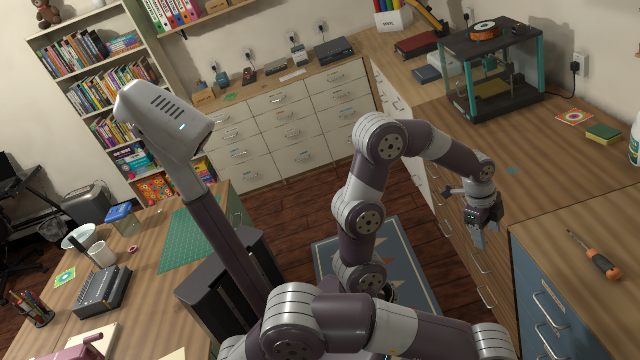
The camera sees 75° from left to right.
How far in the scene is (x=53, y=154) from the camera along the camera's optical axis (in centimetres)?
382.3

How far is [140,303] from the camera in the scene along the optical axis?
1594 mm

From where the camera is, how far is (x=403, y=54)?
2690 millimetres

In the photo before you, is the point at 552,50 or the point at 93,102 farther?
the point at 93,102

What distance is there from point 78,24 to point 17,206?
1.98 m

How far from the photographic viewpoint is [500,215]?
979 mm

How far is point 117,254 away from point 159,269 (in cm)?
34.4

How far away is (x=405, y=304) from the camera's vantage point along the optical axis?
2222 millimetres

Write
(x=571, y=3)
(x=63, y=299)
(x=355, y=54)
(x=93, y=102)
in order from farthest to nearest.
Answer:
(x=93, y=102) → (x=355, y=54) → (x=63, y=299) → (x=571, y=3)

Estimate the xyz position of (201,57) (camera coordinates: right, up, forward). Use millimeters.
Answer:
(-1006, 1040, 3531)

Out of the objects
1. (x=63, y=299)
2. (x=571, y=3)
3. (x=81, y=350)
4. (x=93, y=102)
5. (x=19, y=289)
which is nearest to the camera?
(x=81, y=350)

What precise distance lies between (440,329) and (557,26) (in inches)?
66.87

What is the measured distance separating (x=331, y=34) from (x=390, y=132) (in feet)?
9.92

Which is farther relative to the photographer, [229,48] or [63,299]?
[229,48]

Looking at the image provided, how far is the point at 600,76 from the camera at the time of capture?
62.95 inches

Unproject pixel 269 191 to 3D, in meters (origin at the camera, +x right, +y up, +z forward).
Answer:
(-0.436, -0.099, 3.593)

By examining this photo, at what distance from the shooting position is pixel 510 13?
2.10 meters

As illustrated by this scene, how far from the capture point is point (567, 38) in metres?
1.72

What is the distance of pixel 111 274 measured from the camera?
66.88 inches

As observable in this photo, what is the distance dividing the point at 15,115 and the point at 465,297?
386.2cm

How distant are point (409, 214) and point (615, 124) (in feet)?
4.62

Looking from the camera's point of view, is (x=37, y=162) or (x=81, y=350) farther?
(x=37, y=162)

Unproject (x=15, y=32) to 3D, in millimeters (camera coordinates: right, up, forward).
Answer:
(-2388, 1157, 3261)
